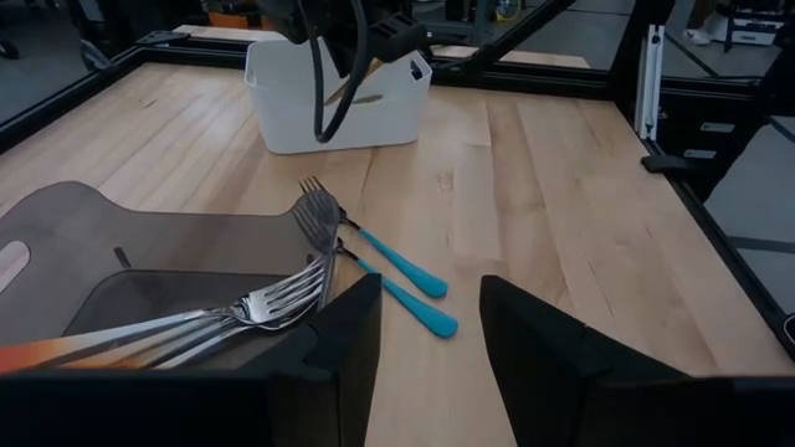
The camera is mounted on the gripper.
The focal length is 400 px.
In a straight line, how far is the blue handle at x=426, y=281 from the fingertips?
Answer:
20.8 cm.
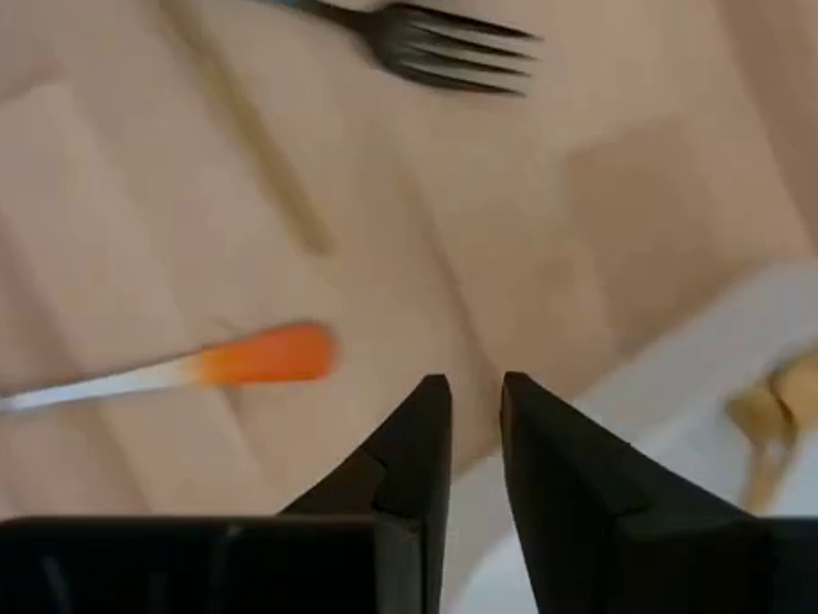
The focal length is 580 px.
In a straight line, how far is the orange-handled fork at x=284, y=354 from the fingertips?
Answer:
11.5 cm.
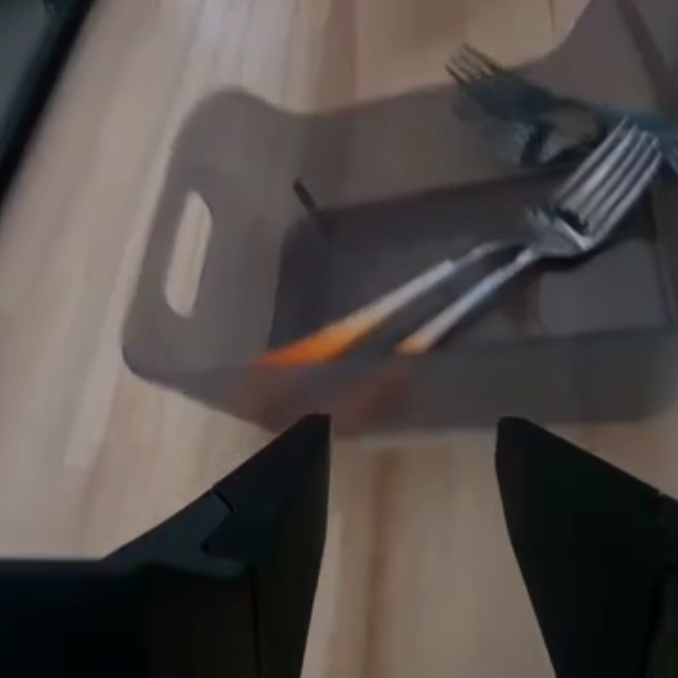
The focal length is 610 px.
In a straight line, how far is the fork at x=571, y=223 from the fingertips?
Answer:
18.2 cm.
